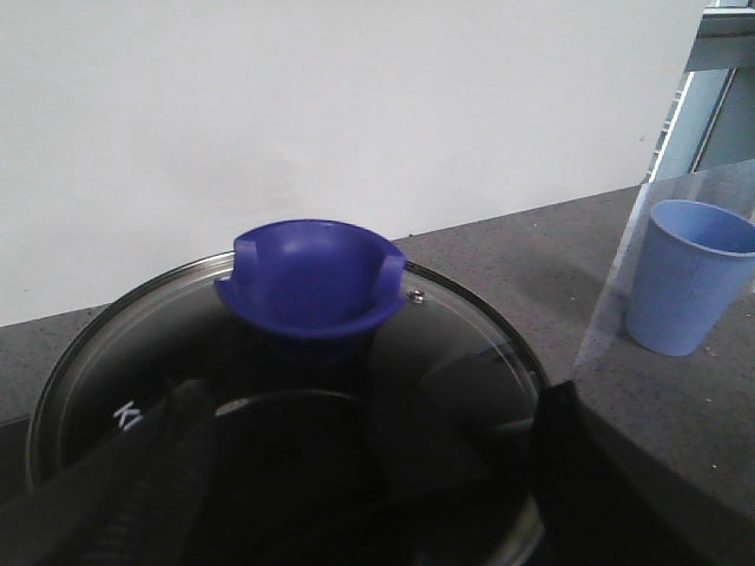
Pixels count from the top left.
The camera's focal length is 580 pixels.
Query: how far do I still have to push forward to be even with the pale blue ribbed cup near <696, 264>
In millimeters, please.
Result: Roughly 274 millimeters
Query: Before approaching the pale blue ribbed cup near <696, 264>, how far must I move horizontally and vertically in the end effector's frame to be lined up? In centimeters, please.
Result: 22 centimeters to the right, then 7 centimeters down
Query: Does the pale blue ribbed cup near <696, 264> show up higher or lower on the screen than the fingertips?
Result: Higher
